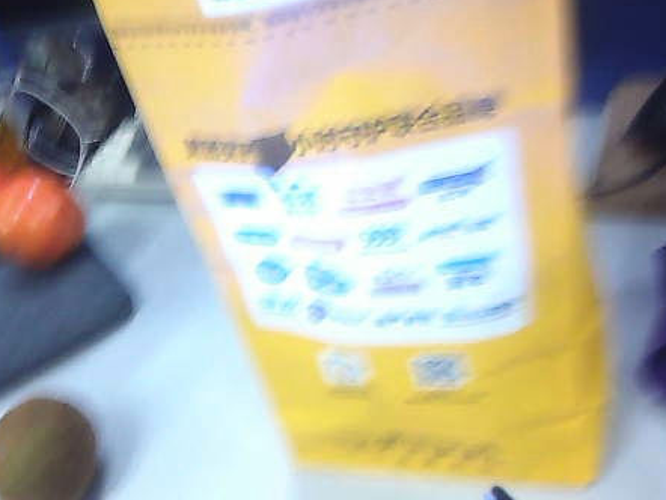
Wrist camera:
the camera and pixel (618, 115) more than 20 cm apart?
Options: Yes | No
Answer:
Yes
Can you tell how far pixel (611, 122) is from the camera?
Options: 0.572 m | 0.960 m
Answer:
0.572 m
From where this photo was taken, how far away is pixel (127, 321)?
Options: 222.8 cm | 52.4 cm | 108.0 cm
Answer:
52.4 cm
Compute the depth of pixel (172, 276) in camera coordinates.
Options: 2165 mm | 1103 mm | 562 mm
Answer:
562 mm
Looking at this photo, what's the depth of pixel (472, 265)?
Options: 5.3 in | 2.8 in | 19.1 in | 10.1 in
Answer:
10.1 in
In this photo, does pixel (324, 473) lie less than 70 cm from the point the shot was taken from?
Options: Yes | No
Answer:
Yes
